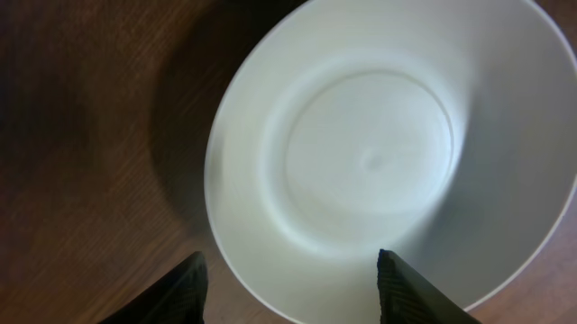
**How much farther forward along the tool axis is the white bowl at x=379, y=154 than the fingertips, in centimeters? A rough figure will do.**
11cm or so.

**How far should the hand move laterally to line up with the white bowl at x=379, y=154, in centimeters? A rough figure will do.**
Estimate: 6cm right.

